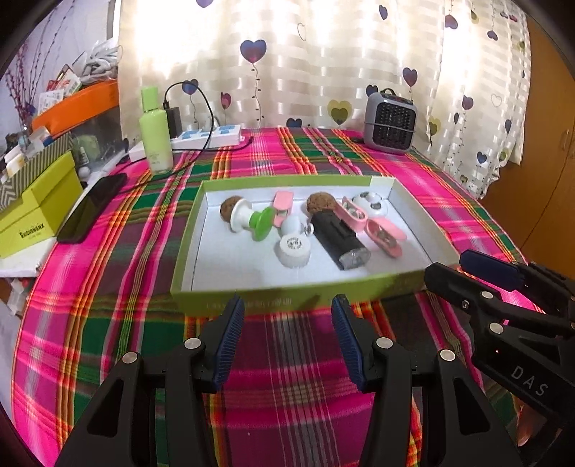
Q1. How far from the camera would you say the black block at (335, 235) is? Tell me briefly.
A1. Roughly 194 millimeters.

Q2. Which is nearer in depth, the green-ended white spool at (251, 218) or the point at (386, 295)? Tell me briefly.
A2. The point at (386, 295) is the nearer one.

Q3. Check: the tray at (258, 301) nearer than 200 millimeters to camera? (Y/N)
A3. Y

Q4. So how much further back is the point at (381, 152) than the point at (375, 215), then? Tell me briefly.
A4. It's 193 millimeters deeper.

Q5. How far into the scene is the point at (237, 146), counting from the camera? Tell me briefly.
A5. Close to 397 millimeters.

